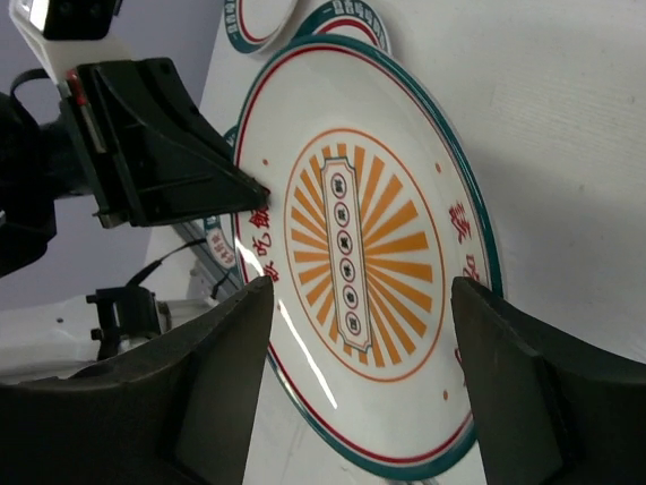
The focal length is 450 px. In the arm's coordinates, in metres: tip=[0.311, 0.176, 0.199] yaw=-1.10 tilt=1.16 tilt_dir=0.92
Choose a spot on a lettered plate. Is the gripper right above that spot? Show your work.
Lettered plate: at (351, 17)
Spot straight below the gripper: (420, 284)
Error right in the picture ~ -0.204 m
Error up in the picture ~ 0.269 m
Picture right, in the arm's axes = (cos(yaw), sin(yaw)) = (cos(-1.10), sin(-1.10)) = (0.454, -0.891)
Picture up, in the arm's axes = (-sin(yaw), cos(yaw)) = (0.891, 0.454)
Move = error right * picture right + error up * picture up = -0.204 * (0.454, -0.891) + 0.269 * (0.891, 0.454) = (0.147, 0.304) m
Target = tip + move = (0.311, 0.176) + (0.147, 0.304) = (0.458, 0.480) m
Distance to move = sqrt(0.147**2 + 0.304**2) = 0.338 m
Lined up (within 0.02 m)? 0.338 >= 0.02, so no
